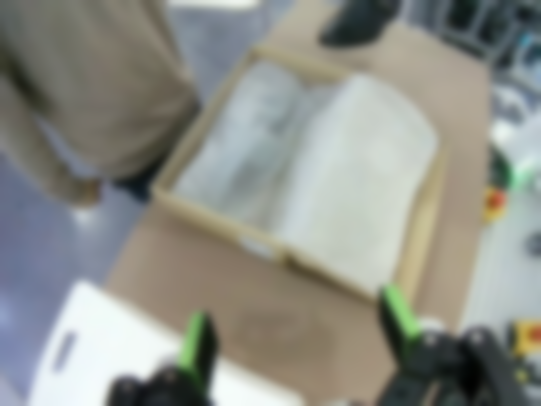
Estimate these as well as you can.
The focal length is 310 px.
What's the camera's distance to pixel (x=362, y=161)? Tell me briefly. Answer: Pixel (x=362, y=161) sits about 455 mm away.
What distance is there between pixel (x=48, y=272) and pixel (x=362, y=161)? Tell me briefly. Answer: I get 1823 mm.
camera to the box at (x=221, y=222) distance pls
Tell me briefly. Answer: I'd estimate 403 mm.
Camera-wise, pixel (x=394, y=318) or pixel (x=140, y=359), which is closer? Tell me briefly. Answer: Looks like pixel (x=394, y=318).
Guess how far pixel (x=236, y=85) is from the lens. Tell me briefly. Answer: The depth is 533 mm.
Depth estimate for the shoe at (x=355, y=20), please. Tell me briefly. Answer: I'd say 479 mm.
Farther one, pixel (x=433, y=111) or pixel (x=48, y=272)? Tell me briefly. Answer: Pixel (x=48, y=272).
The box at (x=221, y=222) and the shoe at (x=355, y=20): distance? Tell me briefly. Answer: It's about 433 mm.
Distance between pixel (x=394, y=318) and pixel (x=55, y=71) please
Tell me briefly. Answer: Just about 558 mm.
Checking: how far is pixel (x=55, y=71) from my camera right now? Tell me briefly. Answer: About 383 mm from the camera.
